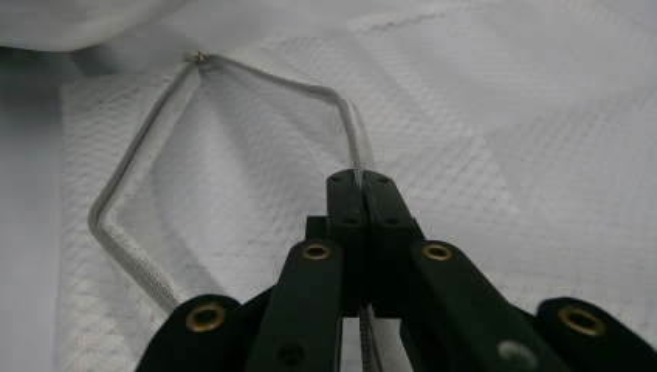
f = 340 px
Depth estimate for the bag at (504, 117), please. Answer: Close to 18.4 cm.
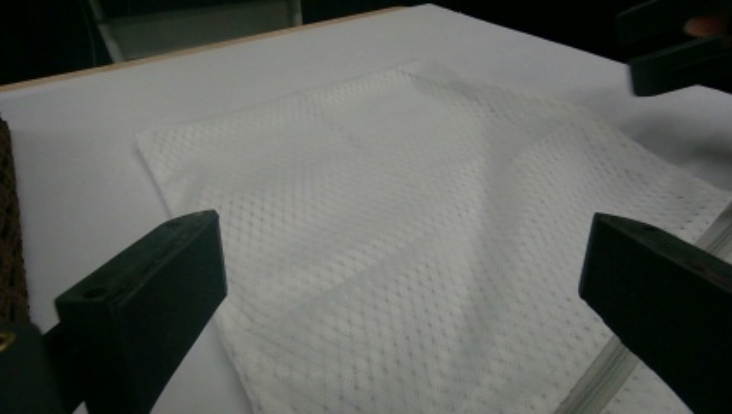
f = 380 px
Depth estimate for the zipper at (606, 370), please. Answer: Close to 16.1 cm.
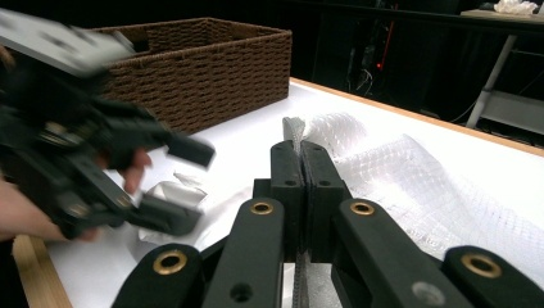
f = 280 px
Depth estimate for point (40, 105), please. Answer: Close to 15.6 cm.
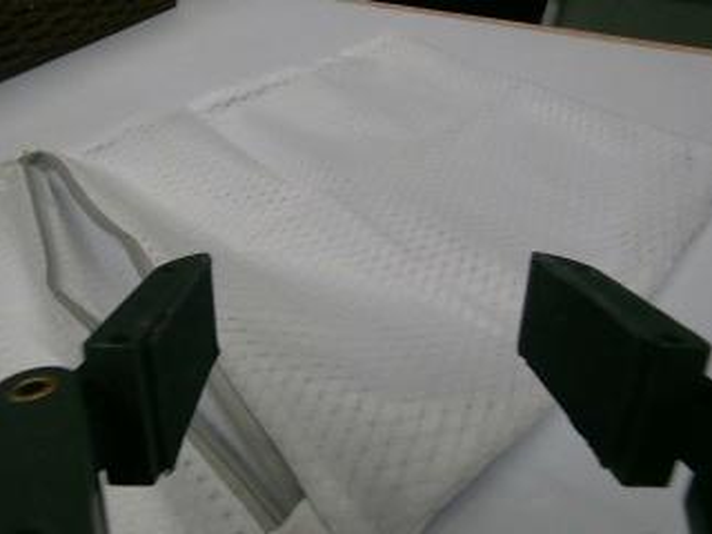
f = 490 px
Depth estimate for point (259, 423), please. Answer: Close to 15.8 cm.
